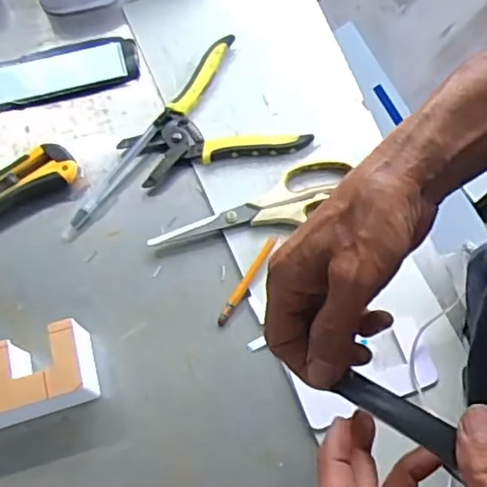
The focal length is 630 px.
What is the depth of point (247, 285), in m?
0.522
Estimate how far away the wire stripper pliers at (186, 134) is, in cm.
58.5
